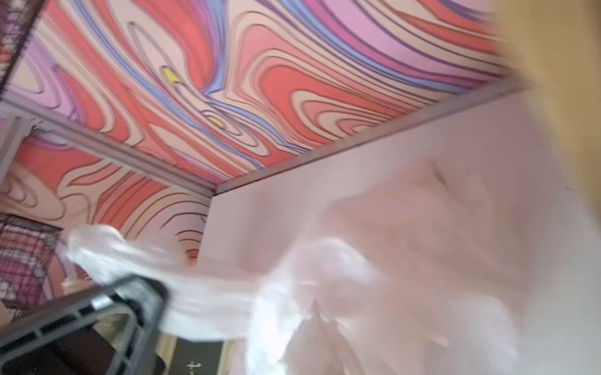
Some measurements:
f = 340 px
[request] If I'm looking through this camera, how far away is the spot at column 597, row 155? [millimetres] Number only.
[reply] 64
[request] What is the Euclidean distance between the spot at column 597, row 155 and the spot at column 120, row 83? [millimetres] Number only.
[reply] 652
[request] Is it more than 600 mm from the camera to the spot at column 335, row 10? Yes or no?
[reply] no
